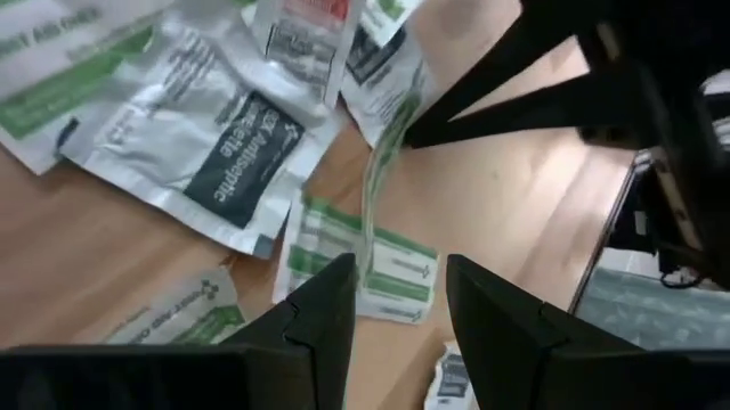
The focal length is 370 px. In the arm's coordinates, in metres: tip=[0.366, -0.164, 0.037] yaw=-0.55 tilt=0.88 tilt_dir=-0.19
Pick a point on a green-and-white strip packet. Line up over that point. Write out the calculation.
Green-and-white strip packet: pixel (323, 229)
Going straight down, the gripper lands at: (335, 259)
Error right in the picture ≈ -0.007 m
Error up in the picture ≈ 0.011 m
Picture right, in the arm's axes = (cos(yaw), sin(yaw)) = (cos(-0.55), sin(-0.55)) = (0.853, -0.523)
Picture up, in the arm's axes = (-sin(yaw), cos(yaw)) = (0.523, 0.853)
Move = error right × picture right + error up × picture up = -0.007 × (0.853, -0.523) + 0.011 × (0.523, 0.853) = (0.000, 0.013) m
New position = tip + move = (0.366, -0.164) + (0.000, 0.013) = (0.366, -0.151) m
Distance to move = √(0.000² + 0.013²) = 0.013 m
Already lined up (within 0.02 m)? 0.013 < 0.02, so yes
